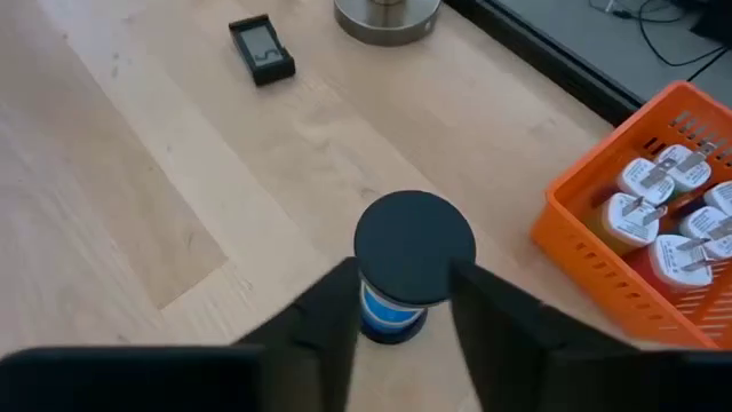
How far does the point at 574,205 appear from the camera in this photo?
0.26 metres

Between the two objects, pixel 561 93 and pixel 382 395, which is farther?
pixel 561 93

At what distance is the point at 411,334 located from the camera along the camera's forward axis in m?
0.21

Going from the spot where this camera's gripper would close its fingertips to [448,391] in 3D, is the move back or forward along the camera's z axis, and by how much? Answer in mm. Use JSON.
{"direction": "forward", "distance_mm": 93}

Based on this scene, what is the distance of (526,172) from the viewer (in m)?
0.27

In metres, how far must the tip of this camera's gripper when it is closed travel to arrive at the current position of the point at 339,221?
0.14

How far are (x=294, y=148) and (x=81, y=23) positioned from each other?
0.23 metres

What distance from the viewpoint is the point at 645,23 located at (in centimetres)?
169.9

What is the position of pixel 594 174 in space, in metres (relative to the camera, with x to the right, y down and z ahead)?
(0.159, -0.024, 0.259)

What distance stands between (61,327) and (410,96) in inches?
10.94

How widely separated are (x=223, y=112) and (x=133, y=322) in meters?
0.16

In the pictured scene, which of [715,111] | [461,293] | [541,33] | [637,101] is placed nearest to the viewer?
[461,293]

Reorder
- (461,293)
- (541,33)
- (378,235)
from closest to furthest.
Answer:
1. (461,293)
2. (378,235)
3. (541,33)

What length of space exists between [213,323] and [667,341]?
0.813 ft

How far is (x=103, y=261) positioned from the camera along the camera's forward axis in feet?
0.74

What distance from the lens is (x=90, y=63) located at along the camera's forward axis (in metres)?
0.30

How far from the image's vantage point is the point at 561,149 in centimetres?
28.6

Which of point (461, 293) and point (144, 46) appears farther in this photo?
point (144, 46)

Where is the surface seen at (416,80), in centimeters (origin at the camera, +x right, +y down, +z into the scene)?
(4.1, -10.7, 31.1)

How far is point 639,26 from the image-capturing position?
1683mm

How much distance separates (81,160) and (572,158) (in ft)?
1.17

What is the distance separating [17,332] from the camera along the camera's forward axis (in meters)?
0.20

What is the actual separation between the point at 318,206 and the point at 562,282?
166 millimetres

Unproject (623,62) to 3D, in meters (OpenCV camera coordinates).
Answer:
(1.095, -0.622, 1.567)

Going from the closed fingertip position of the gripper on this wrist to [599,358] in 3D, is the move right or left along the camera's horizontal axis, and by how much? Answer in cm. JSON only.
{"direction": "right", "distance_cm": 1.9}

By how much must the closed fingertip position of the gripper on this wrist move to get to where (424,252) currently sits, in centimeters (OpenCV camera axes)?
(1.0, -0.2, 2.5)

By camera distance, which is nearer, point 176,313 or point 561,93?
point 176,313
